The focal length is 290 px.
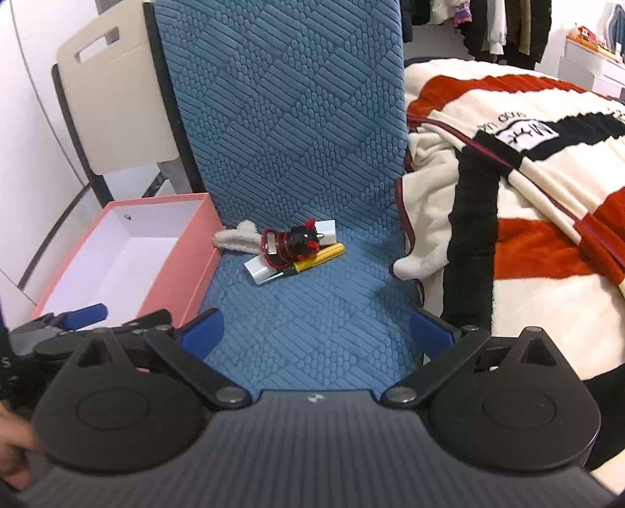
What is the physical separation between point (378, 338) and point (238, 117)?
411mm

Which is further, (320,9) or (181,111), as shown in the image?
(181,111)

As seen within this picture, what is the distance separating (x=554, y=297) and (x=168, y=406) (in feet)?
1.045

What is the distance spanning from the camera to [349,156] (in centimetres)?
45.3

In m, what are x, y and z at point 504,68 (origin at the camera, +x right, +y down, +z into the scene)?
(0.549, -0.495, 0.576)

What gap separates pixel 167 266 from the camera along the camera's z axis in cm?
42.7

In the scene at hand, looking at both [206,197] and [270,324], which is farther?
[206,197]

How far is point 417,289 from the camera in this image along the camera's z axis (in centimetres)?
44.0

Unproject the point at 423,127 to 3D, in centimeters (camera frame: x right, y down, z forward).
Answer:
(19.4, -20.0, 45.6)

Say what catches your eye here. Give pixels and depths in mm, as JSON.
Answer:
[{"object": "white charger block", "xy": [263, 270], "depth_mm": 510}, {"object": "yellow-handled screwdriver", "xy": [316, 258], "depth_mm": 510}, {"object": "open pink box", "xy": [188, 258], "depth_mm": 481}, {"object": "blue seat cushion", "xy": [313, 313], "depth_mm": 443}]

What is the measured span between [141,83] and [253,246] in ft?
1.329

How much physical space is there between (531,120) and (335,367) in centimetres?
53.3

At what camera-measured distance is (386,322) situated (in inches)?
16.21

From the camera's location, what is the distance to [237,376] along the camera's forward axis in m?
0.387

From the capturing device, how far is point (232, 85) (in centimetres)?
39.5

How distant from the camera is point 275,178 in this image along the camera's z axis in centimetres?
50.1

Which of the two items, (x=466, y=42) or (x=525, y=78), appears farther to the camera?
(x=466, y=42)

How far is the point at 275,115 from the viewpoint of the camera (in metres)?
0.424
